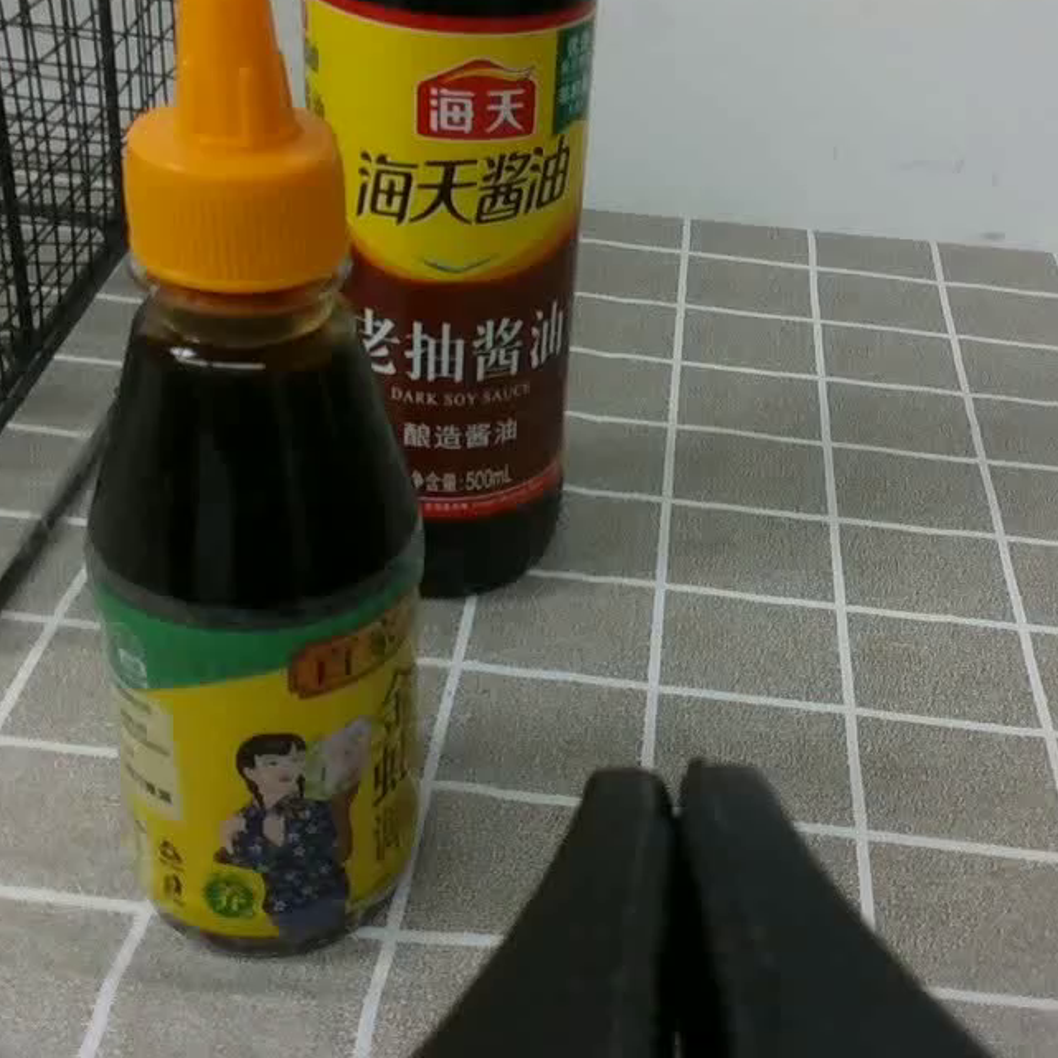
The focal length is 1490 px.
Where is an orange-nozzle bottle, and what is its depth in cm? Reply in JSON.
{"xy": [251, 529], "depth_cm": 23.4}
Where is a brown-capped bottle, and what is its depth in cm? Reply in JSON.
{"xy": [456, 231], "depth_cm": 32.3}
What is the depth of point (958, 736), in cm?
36.2
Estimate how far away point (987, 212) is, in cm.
58.5
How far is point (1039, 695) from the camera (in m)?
0.38
